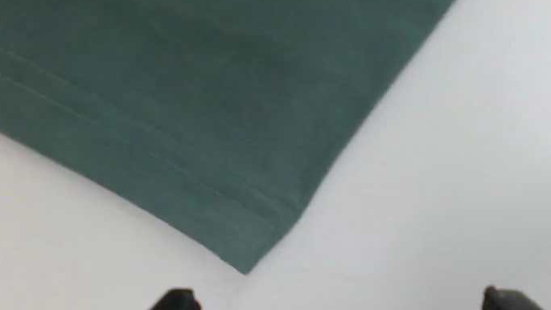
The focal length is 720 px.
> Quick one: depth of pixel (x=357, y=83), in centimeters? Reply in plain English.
The distance from the camera to pixel (x=357, y=83) is 16.4cm.
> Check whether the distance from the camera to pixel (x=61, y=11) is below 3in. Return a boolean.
False
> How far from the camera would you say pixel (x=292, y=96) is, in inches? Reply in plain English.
The distance from the camera to pixel (x=292, y=96) is 6.6in.
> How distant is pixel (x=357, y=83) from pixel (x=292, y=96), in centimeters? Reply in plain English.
Pixel (x=292, y=96) and pixel (x=357, y=83) are 1.5cm apart.
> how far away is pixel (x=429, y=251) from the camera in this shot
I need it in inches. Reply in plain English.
The depth of pixel (x=429, y=251) is 7.3in.
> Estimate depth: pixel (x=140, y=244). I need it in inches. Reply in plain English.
The distance from the camera to pixel (x=140, y=244) is 7.6in.
